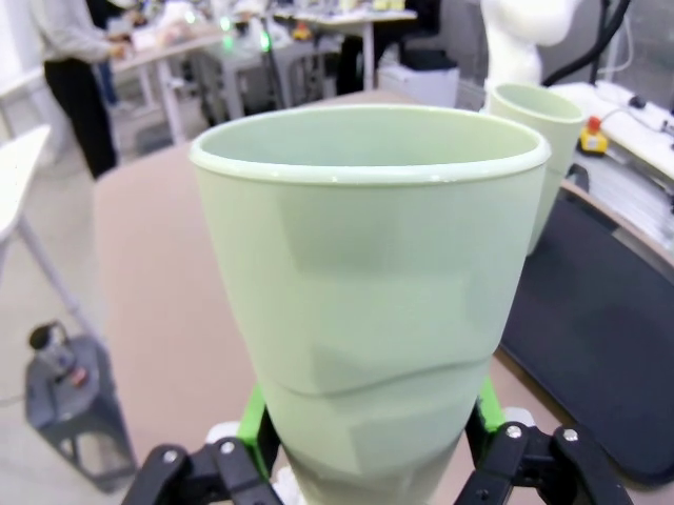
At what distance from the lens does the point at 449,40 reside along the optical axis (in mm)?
3162

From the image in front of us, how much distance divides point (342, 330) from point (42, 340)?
3.284ft

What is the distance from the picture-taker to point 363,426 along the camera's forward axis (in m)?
0.088

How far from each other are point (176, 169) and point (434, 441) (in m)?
0.537

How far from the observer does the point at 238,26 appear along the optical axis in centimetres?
212.9

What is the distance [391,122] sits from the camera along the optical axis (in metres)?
0.118

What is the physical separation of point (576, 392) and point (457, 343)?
25.8cm

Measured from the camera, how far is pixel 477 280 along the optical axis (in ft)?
0.223

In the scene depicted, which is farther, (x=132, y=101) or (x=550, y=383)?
(x=132, y=101)

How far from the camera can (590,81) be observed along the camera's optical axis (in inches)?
42.42

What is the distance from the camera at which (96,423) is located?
30.15 inches

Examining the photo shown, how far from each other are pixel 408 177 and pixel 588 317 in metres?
0.344

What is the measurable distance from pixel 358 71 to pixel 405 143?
8.451ft

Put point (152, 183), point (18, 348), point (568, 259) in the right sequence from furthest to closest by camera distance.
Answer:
point (18, 348), point (152, 183), point (568, 259)

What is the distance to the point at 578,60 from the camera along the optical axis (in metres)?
0.552

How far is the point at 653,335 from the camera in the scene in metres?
0.279

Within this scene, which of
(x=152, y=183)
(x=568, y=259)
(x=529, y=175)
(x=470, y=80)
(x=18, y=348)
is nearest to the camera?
(x=529, y=175)

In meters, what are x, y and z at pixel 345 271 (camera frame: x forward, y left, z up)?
(0.063, -0.002, -0.002)

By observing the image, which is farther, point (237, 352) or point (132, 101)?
point (132, 101)

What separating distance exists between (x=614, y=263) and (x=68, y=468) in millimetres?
1556

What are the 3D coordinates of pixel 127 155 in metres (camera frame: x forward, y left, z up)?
(2.407, 1.478, 0.743)

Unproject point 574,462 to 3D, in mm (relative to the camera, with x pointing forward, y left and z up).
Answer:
(78, -63, -54)

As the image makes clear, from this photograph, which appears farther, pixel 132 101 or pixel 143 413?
pixel 132 101
